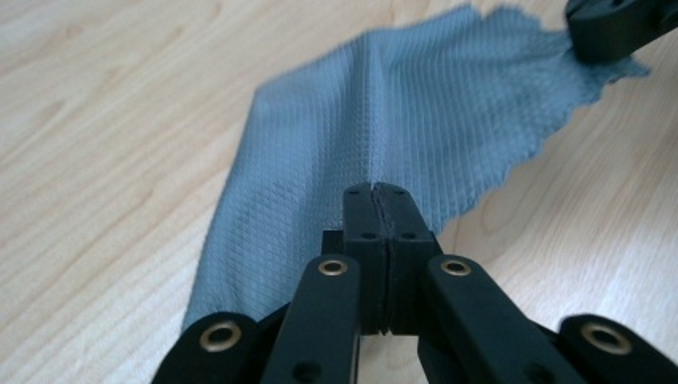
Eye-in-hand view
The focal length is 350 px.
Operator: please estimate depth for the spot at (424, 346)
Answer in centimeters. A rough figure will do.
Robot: 7 cm.
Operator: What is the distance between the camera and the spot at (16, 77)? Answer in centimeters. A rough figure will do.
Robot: 21 cm.
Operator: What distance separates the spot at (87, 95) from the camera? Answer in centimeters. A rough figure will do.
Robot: 20 cm.
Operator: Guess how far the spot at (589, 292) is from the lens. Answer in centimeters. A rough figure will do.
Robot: 13 cm.
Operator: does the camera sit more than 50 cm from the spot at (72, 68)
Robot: No.
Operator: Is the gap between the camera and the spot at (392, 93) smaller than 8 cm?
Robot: No.
